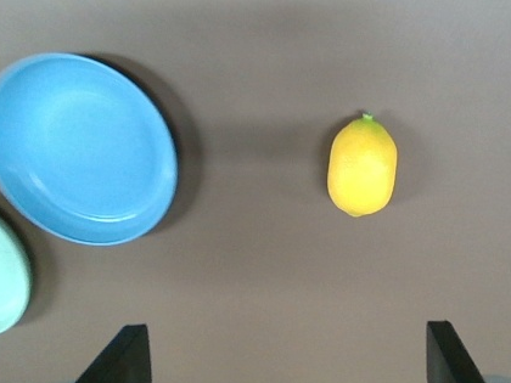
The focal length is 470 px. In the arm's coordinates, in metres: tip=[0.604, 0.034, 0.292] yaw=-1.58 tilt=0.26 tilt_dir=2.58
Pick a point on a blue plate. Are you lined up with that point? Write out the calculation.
Blue plate: pixel (80, 150)
Where the gripper would land: (346, 126)
Offset right in the picture ≈ -0.275 m
Offset up in the picture ≈ -0.040 m
Picture right, in the arm's axes = (cos(yaw), sin(yaw)) = (cos(-1.58), sin(-1.58)) = (-0.009, -1.000)
Picture up, in the arm's axes = (-sin(yaw), cos(yaw)) = (1.000, -0.009)
Move = offset right * picture right + offset up * picture up = -0.275 * (-0.009, -1.000) + (-0.040) * (1.000, -0.009) = (-0.038, 0.275) m
Goal = tip + move = (0.604, 0.034) + (-0.038, 0.275) = (0.566, 0.309) m
Length of the move = sqrt((-0.038)^2 + 0.275^2) = 0.278 m
Lined up (within 0.02 m)? 0.278 >= 0.02, so no
